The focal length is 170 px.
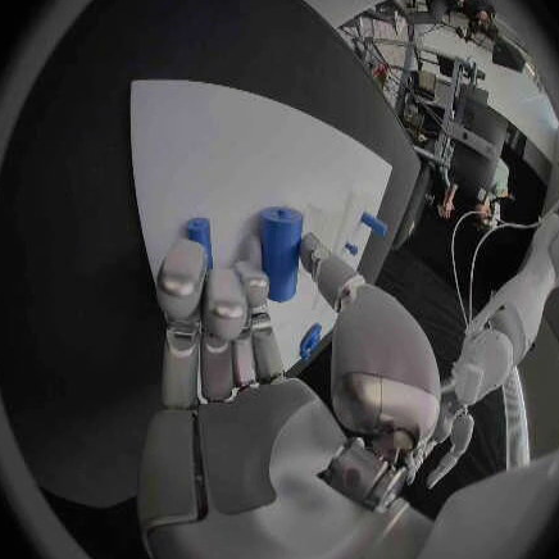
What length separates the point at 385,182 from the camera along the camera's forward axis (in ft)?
0.88

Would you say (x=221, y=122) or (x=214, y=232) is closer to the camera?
(x=221, y=122)

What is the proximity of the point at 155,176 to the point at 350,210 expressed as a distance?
225 millimetres

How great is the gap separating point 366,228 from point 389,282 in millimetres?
1596

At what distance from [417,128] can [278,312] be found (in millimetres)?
1368

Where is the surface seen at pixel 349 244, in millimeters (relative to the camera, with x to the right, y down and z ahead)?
(113, -46, 262)

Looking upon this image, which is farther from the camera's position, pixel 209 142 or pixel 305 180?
pixel 305 180

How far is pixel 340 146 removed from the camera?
150 mm

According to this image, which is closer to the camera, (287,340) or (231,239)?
(231,239)

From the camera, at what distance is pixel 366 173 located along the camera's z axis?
20.5cm

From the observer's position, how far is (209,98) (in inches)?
2.74

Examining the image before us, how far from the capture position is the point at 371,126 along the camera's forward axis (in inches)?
6.54

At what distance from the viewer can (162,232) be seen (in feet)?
0.30

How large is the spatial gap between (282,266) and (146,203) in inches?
3.97

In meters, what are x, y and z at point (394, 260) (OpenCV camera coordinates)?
(1.406, -0.185, 1.817)

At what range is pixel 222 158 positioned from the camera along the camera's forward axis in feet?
0.31

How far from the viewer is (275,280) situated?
0.467 feet

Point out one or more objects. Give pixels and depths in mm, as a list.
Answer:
- blue cylinder [281,249]: 127 mm
